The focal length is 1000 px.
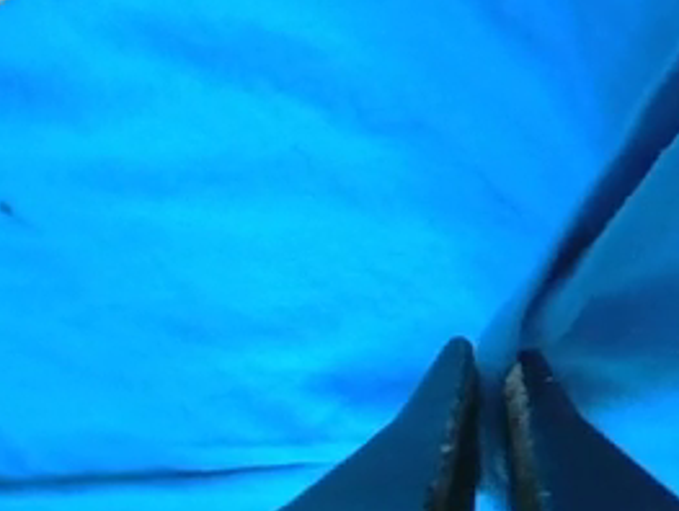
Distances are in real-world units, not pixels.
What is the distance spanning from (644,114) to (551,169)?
0.02 meters

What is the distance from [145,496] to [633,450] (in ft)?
0.58

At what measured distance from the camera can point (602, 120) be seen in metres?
0.16

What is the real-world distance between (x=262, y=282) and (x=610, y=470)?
0.487ft

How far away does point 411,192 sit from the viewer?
7.58 inches

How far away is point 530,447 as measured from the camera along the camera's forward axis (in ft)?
0.33

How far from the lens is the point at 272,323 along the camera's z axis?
0.24 meters

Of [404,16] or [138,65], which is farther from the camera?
[138,65]

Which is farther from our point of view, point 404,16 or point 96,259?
point 96,259

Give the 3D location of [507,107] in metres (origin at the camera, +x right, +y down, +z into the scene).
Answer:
(0.029, -0.025, 0.169)

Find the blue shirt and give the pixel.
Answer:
[491, 367]

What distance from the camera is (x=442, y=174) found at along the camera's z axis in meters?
0.19

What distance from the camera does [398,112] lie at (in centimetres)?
18.4

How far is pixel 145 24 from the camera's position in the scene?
21.0 centimetres

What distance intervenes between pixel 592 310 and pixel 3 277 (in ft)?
0.61

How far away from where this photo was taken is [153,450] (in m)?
0.30

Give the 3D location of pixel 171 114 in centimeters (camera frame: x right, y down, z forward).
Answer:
(-3.5, -3.0, 22.0)

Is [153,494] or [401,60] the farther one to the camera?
[153,494]
